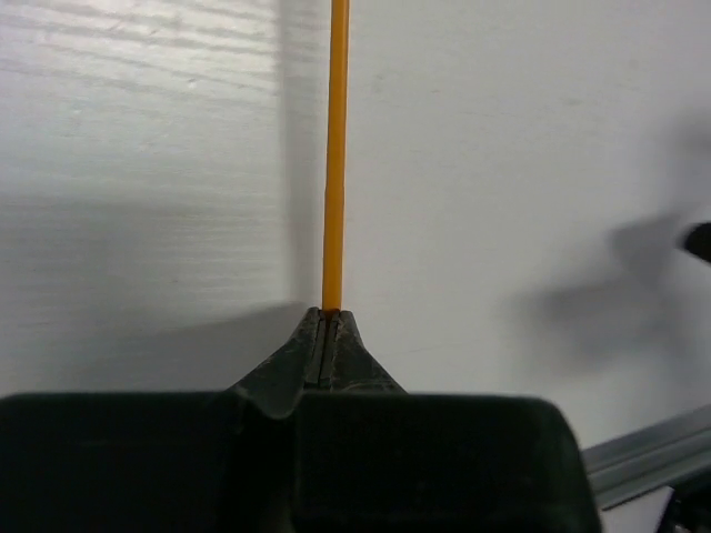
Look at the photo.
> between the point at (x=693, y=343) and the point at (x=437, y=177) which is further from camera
the point at (x=693, y=343)
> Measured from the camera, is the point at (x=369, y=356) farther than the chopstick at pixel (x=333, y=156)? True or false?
false
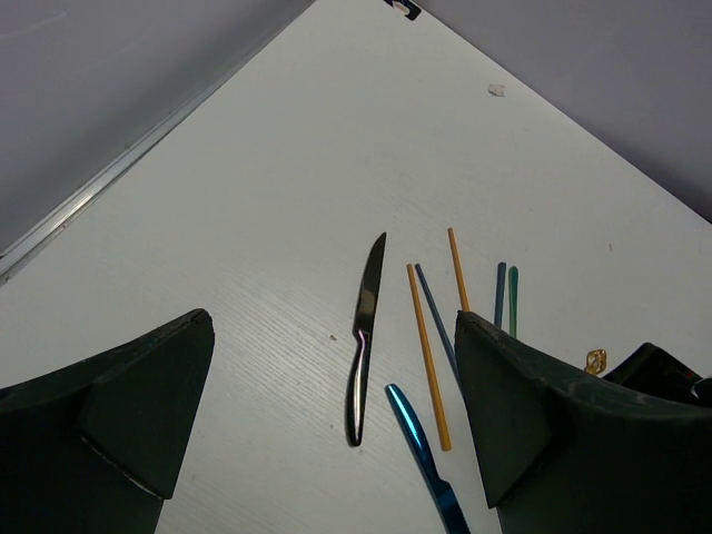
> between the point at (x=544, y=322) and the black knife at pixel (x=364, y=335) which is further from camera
the point at (x=544, y=322)
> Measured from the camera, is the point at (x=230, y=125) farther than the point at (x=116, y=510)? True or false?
true
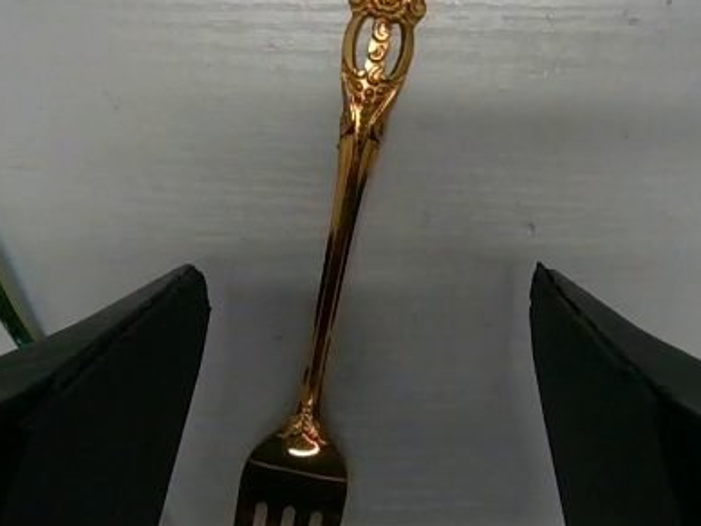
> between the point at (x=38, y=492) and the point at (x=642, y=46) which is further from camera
the point at (x=642, y=46)
